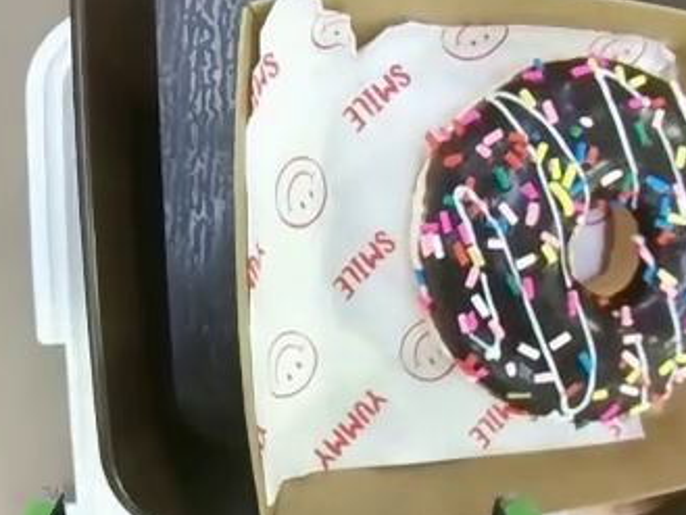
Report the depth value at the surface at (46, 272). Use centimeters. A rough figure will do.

Approximately 38 centimeters

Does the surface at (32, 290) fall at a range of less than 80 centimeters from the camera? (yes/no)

Yes

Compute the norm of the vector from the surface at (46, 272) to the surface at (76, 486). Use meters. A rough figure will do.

Approximately 0.13 meters

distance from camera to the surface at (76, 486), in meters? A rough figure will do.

Approximately 0.41 meters

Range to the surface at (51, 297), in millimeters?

Approximately 385 millimeters

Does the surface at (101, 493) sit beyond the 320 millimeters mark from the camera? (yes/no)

Yes

